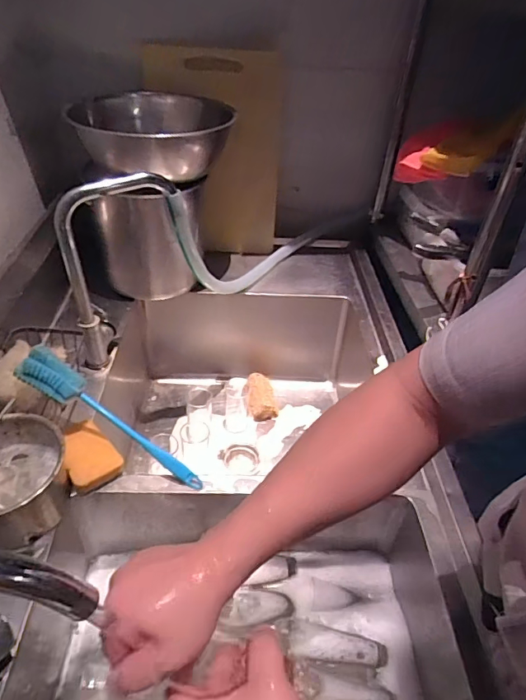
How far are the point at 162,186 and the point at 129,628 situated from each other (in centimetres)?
63.6

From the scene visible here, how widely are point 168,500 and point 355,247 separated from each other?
0.916m

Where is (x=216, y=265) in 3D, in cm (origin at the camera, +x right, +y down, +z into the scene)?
(-13.4, -24.3, 133.3)

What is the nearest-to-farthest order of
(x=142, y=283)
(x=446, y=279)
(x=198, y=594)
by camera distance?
(x=198, y=594), (x=446, y=279), (x=142, y=283)

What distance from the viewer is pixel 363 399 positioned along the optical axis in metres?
0.393

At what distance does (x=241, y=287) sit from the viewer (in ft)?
3.535

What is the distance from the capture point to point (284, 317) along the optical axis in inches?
47.01

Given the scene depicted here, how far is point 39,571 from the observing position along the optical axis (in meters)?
0.291

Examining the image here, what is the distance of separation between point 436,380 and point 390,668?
558 millimetres

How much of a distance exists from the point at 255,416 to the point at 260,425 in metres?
0.033

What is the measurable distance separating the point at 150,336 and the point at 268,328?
0.997 feet

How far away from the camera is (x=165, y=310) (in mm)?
1116

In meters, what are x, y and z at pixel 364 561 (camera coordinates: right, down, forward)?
(0.176, 0.365, 0.800)

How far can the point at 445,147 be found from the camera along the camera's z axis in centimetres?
101.4

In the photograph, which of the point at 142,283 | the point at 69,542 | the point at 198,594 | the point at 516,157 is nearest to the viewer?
the point at 198,594

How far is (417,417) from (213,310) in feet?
2.718

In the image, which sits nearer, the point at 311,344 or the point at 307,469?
the point at 307,469

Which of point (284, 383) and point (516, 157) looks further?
point (284, 383)

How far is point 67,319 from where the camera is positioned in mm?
949

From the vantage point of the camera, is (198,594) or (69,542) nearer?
(198,594)

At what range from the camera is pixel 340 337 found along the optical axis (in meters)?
1.211

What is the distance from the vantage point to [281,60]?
1117 millimetres

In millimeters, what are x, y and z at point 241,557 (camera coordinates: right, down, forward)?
(-17, 169, 376)
